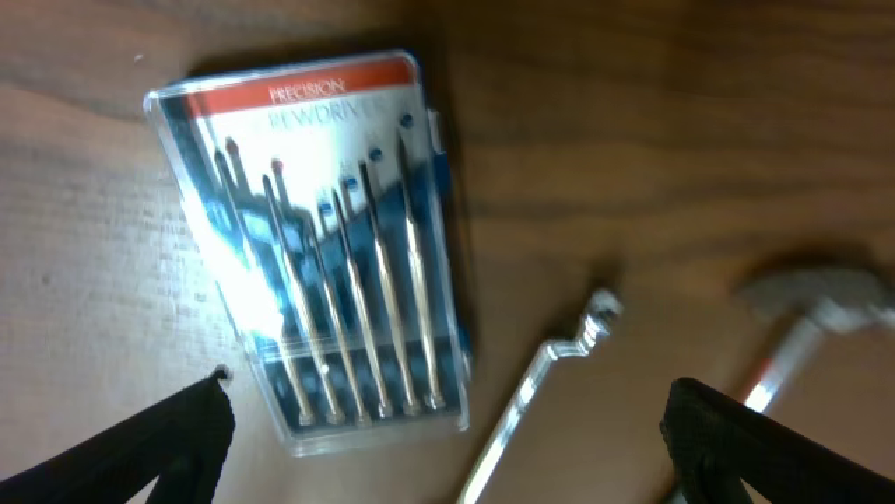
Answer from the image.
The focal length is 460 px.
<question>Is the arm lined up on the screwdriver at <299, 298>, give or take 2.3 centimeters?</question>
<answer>No.</answer>
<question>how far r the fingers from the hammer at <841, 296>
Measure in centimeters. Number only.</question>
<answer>17</answer>
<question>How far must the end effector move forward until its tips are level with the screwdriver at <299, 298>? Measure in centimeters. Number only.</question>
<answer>6</answer>
